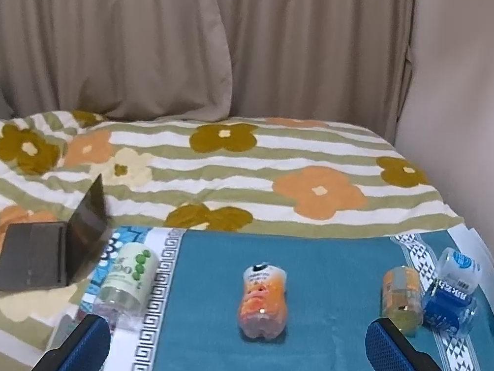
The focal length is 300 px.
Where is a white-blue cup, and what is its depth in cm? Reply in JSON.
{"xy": [458, 267], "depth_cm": 38.9}
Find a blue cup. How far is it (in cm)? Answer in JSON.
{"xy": [449, 304], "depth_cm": 33.6}
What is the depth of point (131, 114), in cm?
141.8
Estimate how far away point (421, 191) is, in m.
0.91
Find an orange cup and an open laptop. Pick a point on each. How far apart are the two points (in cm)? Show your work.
Orange cup: pixel (262, 301), depth ≈ 34.6 cm
Open laptop: pixel (55, 250), depth ≈ 73.9 cm
Gap across the image ≈ 54.4 cm
Depth gap = 73.9 - 34.6 = 39.3 cm
Straight-line distance = sqrt(gap across the image^2 + depth gap^2) = sqrt(54.4^2 + 39.3^2) = 67.1 cm
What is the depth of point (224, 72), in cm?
117.4
